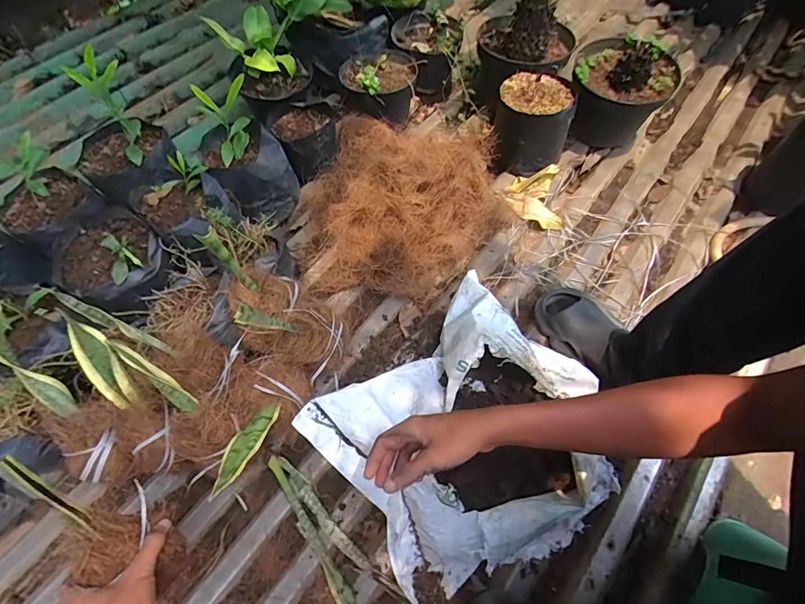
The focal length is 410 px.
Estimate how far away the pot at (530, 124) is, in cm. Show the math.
Opposite edges: (527, 71), (527, 177)
Real size: about 22.9 cm
Size in the image = 177 - 71 = 106 px
Depth = focal length * real size / size in the image = 410 * 22.9 / 106 = 88.6 cm
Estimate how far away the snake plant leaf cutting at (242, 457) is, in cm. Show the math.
Opposite edges: (279, 405), (211, 497)
Real size: about 14.4 cm
Size in the image = sqrt((279 - 211)^2 + (497 - 405)^2) = 114 px
Depth = focal length * real size / size in the image = 410 * 14.4 / 114 = 51.8 cm
